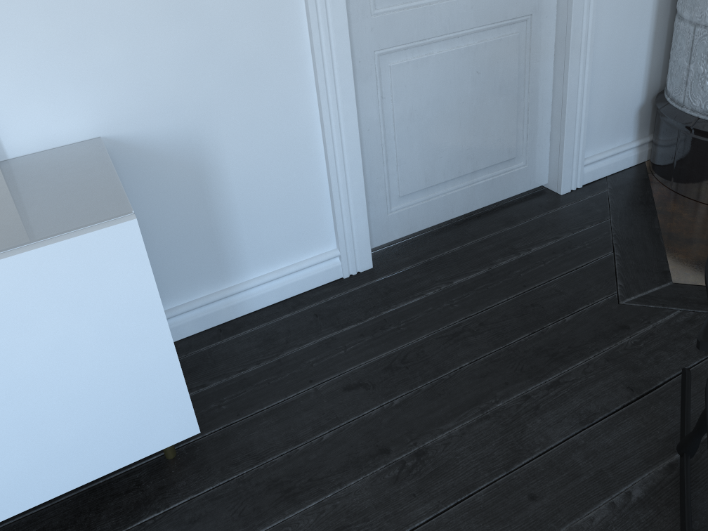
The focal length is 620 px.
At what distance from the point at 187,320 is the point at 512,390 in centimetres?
104

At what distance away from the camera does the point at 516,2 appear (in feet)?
7.08

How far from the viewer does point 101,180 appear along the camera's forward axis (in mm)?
9066

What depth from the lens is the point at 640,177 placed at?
8.80 ft

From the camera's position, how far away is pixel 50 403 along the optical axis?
135cm

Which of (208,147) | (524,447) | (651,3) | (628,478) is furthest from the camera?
(651,3)

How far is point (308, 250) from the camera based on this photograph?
7.14ft

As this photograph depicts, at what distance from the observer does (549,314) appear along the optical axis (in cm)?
200

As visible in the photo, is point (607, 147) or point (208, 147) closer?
point (208, 147)

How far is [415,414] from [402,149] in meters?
0.96

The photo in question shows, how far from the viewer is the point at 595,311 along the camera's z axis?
1.99 m

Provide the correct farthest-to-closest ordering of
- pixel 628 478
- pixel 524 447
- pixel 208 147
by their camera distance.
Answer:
pixel 208 147, pixel 524 447, pixel 628 478

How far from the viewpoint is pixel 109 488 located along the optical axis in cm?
163

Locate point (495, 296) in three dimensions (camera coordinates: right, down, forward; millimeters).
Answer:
(474, 102, 2099)

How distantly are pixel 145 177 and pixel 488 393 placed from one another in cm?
115

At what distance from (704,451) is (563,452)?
1.07ft

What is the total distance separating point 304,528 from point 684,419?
0.94m

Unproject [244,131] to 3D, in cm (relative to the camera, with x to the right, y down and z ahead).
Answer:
(-33, -41, 186)

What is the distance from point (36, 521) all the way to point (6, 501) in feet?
0.60

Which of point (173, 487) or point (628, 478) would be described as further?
point (173, 487)

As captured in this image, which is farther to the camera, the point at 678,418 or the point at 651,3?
the point at 651,3

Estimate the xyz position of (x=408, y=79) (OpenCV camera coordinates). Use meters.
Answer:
(0.19, -0.65, 2.10)

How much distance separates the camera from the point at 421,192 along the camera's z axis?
7.78 feet
